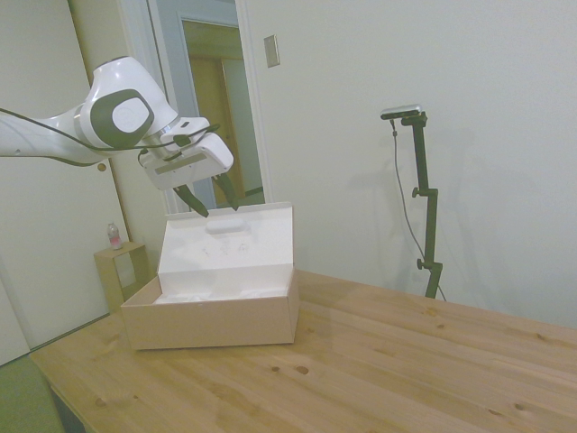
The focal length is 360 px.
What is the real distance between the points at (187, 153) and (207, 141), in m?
0.055
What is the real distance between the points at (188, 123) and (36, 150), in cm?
24.6
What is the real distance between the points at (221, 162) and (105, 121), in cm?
20.5
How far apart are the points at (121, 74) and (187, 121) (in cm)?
13.2
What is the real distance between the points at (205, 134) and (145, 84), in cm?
12.9
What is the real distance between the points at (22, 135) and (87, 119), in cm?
10.7
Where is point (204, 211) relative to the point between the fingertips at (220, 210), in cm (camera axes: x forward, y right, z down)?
1.2, -3.9, 0.2
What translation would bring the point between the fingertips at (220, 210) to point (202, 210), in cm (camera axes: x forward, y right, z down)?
0.8, -4.2, 0.0
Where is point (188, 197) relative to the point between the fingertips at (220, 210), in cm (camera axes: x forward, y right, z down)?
-1.7, -6.5, -2.9
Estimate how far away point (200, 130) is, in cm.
64.8
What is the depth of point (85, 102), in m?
0.560
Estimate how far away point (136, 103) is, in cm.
58.1
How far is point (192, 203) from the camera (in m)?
0.783
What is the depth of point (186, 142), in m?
0.647
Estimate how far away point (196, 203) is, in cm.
78.7
